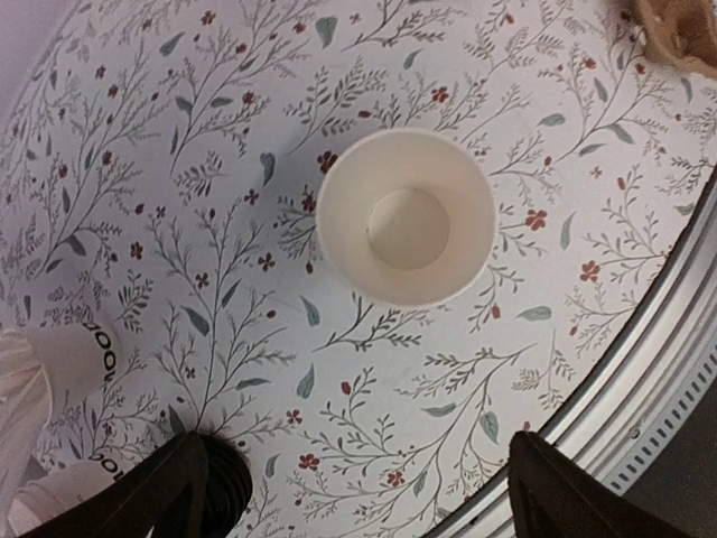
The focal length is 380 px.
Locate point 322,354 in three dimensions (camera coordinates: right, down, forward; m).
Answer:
(-0.027, 0.073, 0.299)

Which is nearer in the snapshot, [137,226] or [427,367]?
[427,367]

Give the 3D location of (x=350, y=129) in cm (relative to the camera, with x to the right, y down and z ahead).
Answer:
(-0.4, -10.5, 28.8)

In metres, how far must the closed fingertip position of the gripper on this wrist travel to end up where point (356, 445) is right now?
0.229

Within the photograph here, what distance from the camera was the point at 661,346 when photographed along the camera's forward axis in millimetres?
258

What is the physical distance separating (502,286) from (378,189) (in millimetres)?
119

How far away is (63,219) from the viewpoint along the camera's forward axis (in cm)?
33.3

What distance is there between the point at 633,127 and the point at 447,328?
0.239 metres

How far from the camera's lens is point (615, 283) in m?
0.263

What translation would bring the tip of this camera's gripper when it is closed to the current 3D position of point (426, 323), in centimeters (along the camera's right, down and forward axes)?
(5.4, -0.6, 19.3)

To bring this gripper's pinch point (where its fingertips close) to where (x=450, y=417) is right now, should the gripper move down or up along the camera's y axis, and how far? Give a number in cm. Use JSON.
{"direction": "down", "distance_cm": 7.3}

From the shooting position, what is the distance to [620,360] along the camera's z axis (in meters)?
0.264

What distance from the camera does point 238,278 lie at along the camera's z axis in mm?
306

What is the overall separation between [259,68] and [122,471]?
17.69 inches

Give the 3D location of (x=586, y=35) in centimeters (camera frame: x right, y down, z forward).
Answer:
(20.6, -20.3, 25.5)

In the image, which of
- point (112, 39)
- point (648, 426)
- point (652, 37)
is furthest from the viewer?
point (112, 39)

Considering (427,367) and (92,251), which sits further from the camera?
(92,251)

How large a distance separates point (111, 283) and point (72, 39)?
0.317 meters

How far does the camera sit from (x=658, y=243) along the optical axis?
0.256 metres

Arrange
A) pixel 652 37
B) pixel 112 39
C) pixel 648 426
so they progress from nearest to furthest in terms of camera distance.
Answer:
pixel 652 37 < pixel 648 426 < pixel 112 39

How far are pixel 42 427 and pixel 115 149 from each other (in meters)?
0.267

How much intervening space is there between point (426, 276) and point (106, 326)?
309mm

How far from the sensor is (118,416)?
33.4 centimetres

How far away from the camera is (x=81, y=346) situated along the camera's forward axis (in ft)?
0.898

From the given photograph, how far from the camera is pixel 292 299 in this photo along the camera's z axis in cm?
30.0

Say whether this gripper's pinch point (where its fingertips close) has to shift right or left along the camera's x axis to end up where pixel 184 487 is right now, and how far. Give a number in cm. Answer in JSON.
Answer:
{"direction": "left", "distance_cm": 4.4}
